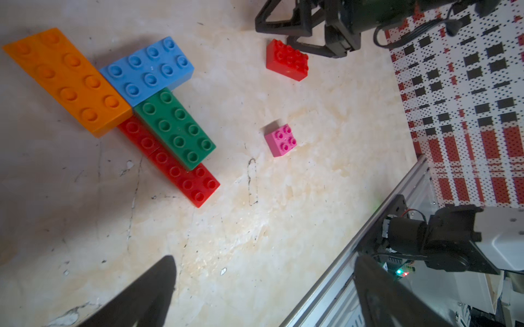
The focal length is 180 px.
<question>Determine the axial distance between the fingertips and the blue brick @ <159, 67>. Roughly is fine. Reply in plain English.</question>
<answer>I'd say 4 inches.</answer>
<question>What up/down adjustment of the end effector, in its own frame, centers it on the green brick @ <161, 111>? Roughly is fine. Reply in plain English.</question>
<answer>The TCP, moving up or down in gripper coordinates to center on the green brick @ <161, 111>, needs to go 2 inches up.</answer>
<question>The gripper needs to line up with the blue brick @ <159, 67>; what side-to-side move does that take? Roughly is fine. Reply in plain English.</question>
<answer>Roughly 4 inches to the left.</answer>
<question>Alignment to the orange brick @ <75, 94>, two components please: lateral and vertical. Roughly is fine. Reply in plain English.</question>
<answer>It needs 5 inches to the left and 3 inches up.</answer>
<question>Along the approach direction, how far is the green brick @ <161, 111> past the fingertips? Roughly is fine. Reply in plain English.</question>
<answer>Looks like 4 inches.</answer>
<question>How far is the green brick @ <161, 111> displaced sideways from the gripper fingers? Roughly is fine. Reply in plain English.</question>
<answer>3 inches to the left, approximately.</answer>
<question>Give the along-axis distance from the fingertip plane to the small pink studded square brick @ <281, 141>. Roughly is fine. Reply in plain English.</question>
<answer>Looks like 7 inches.</answer>
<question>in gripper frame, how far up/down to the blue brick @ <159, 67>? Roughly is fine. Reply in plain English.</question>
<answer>The gripper's vertical error to the blue brick @ <159, 67>, expressed in its own frame, is 3 inches up.</answer>
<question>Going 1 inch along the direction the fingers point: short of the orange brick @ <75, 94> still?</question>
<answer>yes</answer>
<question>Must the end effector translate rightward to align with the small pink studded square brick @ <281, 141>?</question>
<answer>yes</answer>
